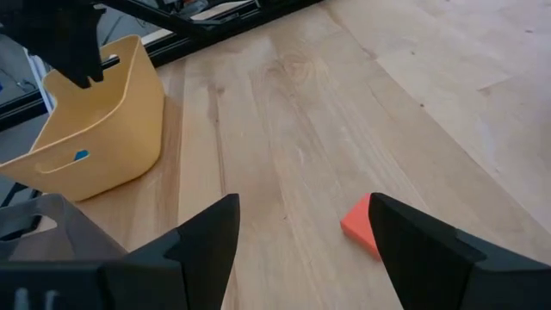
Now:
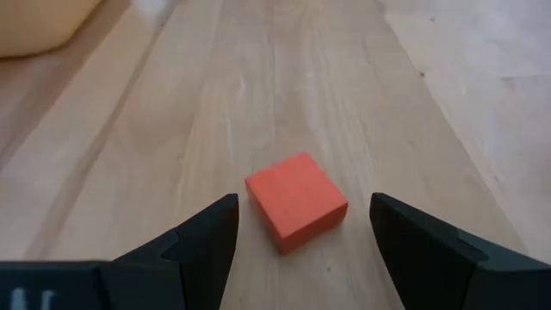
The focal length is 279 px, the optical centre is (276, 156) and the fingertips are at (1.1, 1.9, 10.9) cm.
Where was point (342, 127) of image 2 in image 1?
[382, 164]
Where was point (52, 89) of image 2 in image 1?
[171, 195]
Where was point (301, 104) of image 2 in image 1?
[348, 154]
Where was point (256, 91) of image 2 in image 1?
[312, 154]
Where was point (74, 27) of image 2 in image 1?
[159, 144]
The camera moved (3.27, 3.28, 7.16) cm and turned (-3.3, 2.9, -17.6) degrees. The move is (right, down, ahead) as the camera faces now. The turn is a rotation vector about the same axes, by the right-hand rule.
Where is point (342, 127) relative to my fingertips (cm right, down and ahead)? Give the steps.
Same point in image 1: (382, 164)
Lens distortion: small
Without the rotation = (382, 164) rotated by (3.3, -2.9, 17.6) degrees = (361, 177)
Disparity in y = 177 - 127 = 50 px
Pixels from centre = 177 - 156 = 21 px
Depth = (focal length * move down - pixels from centre * move ahead) / disparity = (279 * 3.28 - 21 * 7.16) / 50 = (915.12 - 150.36) / 50 = 764.76 / 50 = 15.3 cm
Right of the camera = (x - centre x) * depth / focal length = (342 - 276) * 15.3 / 279 = 3.6 cm
Down from the camera = (y - centre y) * depth / focal length = (127 - 156) * 15.3 / 279 = -1.6 cm
Offset = (right, down, depth) - fingertips = (3.6, -1.6, 15.3) - (1.1, 1.9, 10.9) = (2.5, -3.5, 4.4) cm
Is that point where the fingertips would close? no
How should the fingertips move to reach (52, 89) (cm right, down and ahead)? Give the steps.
Same point in image 1: (171, 195)
Lens distortion: small
Without the rotation = (171, 195) rotated by (3.3, -2.9, 17.6) degrees = (150, 143)
Disparity in x = 150 - 52 = 98 px
Pixels from centre = 150 - 276 = -126 px
Depth = (focal length * move right - pixels from centre * move ahead) / disparity = (279 * 3.27 - (-126) * 7.16) / 98 = (912.33 - (-902.16)) / 98 = 1814.49 / 98 = 18.5 cm
Right of the camera ≈ -15.1 cm
Down from the camera ≈ -4.5 cm
Offset = (right, down, depth) - fingertips = (-15.1, -4.5, 18.5) - (1.1, 1.9, 10.9) = (-16.2, -6.4, 7.6) cm
Is that point where the fingertips would close? no
